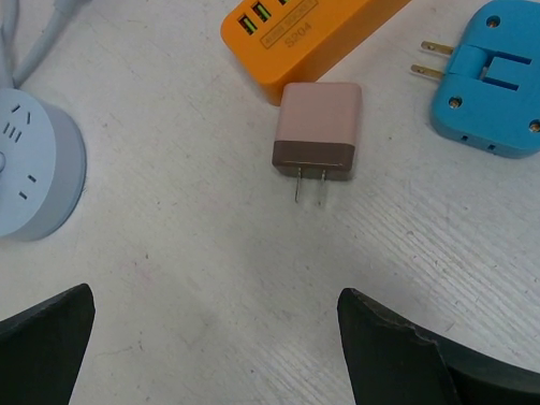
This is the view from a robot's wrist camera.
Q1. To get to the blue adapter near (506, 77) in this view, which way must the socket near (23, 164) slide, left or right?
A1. right

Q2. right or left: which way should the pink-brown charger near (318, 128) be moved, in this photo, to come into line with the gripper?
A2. left

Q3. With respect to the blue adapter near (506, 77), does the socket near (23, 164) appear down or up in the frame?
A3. down

